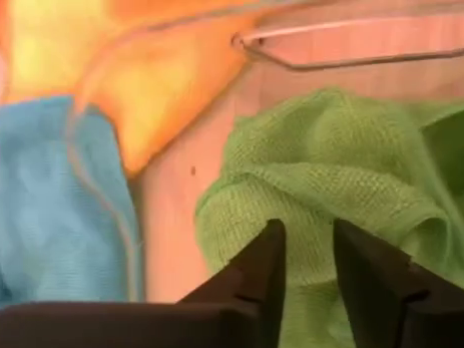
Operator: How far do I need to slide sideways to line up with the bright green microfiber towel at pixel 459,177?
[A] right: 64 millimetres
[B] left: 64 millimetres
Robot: A
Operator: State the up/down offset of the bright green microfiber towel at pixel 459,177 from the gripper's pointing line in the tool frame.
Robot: Up: 13 millimetres.
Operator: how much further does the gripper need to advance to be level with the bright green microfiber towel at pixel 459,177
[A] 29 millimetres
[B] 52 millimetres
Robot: A
